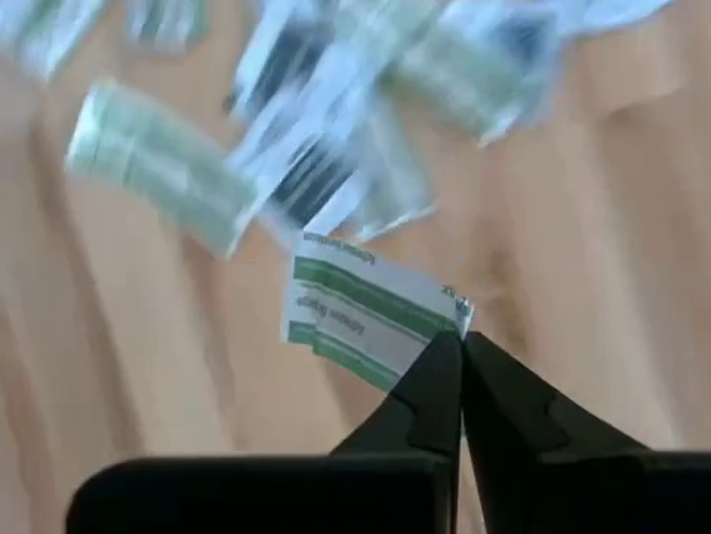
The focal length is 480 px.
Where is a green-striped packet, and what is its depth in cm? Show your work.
Location: (138, 149)
Opposite edges: (78, 116), (252, 216)
Size in pixels = sqrt((252 - 78)^2 + (216 - 116)^2) = 201 px
Physical size ≈ 9.0 cm
Depth = focal length * physical size / size in pixels = 480 * 9.0 / 201 = 21.5 cm
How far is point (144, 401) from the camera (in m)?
0.211
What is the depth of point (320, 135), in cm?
19.8
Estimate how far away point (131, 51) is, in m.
0.205
